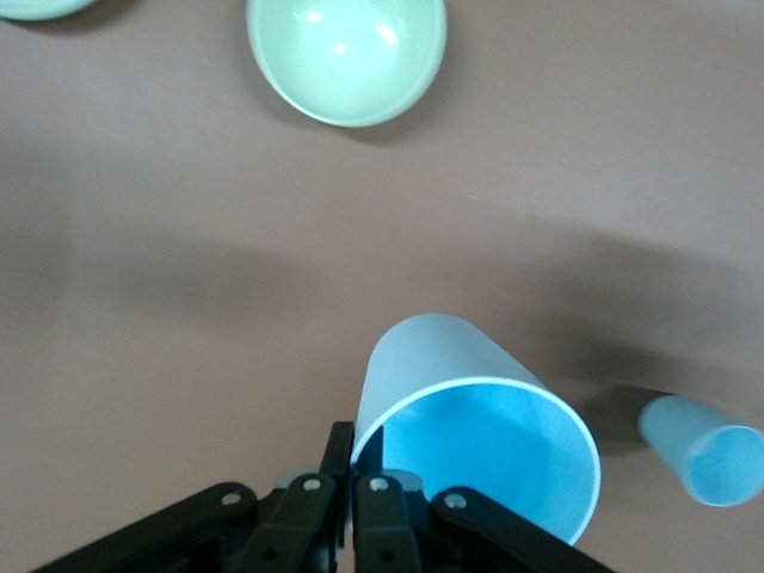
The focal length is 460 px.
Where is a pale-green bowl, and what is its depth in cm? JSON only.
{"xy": [351, 62], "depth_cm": 36.6}
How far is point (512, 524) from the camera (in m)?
0.101
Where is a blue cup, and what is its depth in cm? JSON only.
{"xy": [470, 420], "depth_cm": 20.6}
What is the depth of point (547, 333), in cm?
43.9
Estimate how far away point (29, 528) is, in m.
0.458
